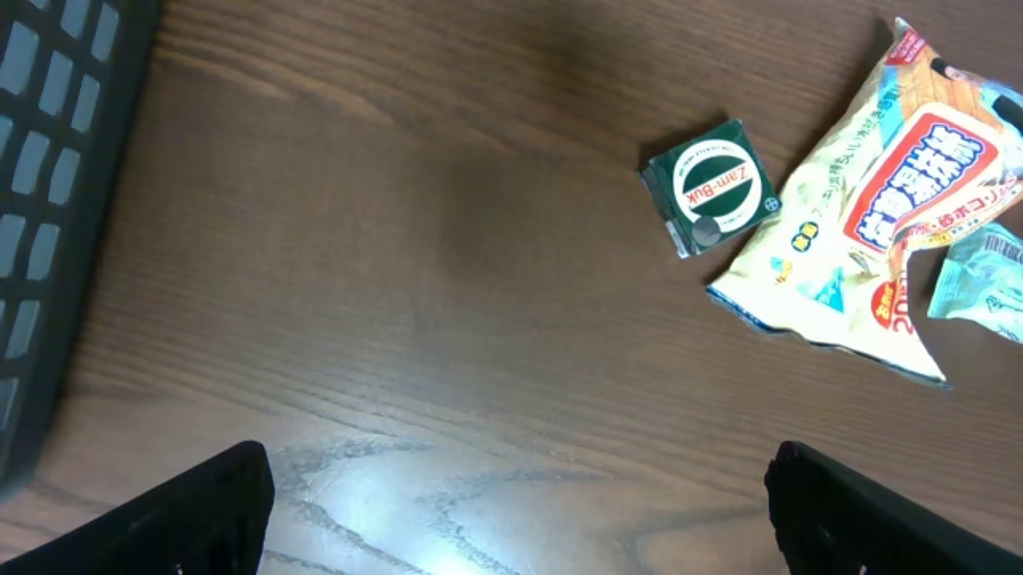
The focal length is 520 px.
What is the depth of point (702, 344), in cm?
32.5
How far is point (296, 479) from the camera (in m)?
0.289
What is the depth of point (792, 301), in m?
0.314
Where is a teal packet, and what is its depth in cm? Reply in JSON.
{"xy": [979, 293], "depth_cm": 34.2}
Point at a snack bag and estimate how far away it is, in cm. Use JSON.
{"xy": [903, 181], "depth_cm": 29.0}
